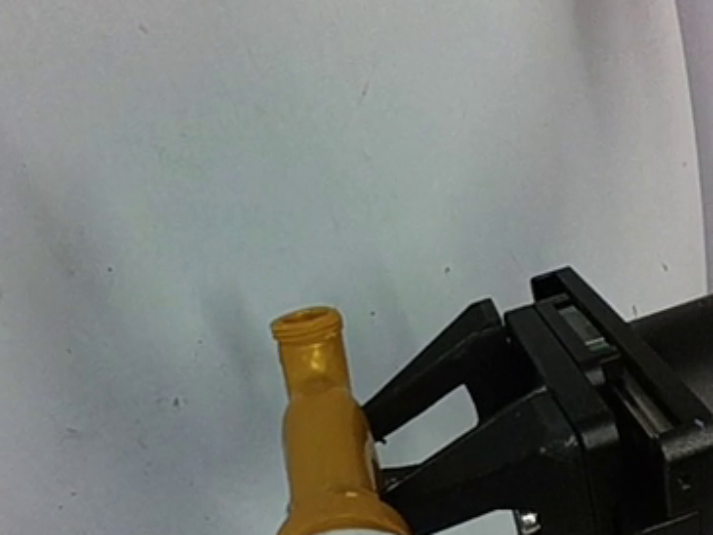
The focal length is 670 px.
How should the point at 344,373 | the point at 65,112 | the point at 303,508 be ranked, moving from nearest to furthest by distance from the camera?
the point at 303,508, the point at 344,373, the point at 65,112

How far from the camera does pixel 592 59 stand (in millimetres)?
441

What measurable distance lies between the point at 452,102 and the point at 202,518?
256mm

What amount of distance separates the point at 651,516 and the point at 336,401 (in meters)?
0.083

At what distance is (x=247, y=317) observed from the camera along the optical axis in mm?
305

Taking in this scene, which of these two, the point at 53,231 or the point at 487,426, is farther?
the point at 53,231

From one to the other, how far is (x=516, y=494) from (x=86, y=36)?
0.712 ft

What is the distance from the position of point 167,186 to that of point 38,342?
0.082m

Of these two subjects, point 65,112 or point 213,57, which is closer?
point 65,112

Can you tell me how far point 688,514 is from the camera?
4.78 inches

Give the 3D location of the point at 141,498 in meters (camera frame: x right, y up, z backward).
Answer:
(-0.100, -0.105, -0.286)

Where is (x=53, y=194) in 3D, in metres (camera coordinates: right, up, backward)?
(-0.114, 0.030, -0.238)

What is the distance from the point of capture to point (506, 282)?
42.5 centimetres

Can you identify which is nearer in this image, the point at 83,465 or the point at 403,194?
the point at 83,465

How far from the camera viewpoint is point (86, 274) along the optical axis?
0.253 m

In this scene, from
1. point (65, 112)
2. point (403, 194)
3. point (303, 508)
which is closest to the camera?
point (303, 508)

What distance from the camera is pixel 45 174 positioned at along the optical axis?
0.234 metres

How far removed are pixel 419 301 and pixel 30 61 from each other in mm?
239

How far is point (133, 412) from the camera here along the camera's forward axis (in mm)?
277

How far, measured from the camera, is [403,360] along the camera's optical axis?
37.8 cm

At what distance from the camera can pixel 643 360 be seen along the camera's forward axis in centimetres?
14.4

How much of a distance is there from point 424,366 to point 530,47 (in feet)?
0.910

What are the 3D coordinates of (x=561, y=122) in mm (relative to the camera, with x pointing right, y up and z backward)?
(136, 99, -430)
